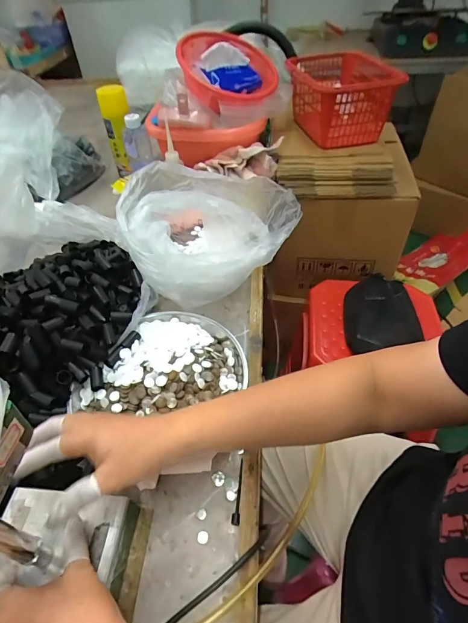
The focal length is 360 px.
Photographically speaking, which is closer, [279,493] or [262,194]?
[279,493]

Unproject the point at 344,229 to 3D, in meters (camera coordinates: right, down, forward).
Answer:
(0.265, -0.196, 0.861)

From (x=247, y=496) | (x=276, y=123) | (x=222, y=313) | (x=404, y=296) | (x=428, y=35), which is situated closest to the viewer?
(x=247, y=496)

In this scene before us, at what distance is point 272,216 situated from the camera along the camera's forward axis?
2.015 feet

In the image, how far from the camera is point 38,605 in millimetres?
262

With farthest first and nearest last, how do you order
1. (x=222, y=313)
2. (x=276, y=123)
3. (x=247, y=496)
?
(x=276, y=123) > (x=222, y=313) > (x=247, y=496)

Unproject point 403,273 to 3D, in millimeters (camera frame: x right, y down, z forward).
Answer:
(690, -154, 1468)

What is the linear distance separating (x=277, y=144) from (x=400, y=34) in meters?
1.068

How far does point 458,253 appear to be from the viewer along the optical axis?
4.750 feet

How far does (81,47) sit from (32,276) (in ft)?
6.905

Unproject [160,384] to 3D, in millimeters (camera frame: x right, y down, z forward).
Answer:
(-92, 92, 454)

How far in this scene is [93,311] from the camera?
1.699 ft

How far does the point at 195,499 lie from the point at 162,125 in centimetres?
71.1

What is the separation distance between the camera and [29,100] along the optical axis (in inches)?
30.77

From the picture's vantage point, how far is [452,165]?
1.332 meters

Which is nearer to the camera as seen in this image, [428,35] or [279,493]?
[279,493]

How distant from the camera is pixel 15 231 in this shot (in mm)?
436

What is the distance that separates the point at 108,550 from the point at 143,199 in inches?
18.97

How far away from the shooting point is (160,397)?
1.442 feet

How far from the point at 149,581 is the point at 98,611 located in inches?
3.99

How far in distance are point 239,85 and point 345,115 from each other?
0.797ft

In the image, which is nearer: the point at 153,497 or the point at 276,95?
the point at 153,497

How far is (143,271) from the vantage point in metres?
0.550
